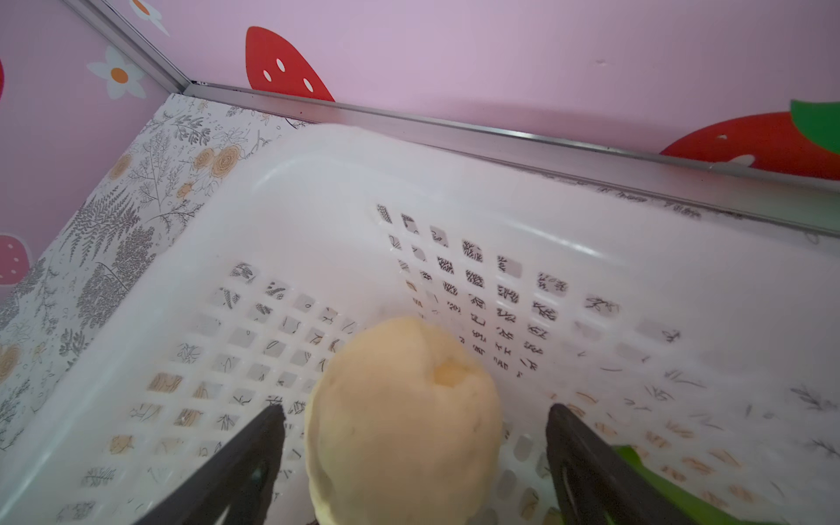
Is the white basket seen at (631, 312) sitting left or right of the fingertips? Tell me briefly. My answer: right.
Is the white basket seen at (631, 312) higher or lower than the gripper's aim point in the wrist camera, and by what distance? Tell me briefly. 5.0 cm up in the wrist view.
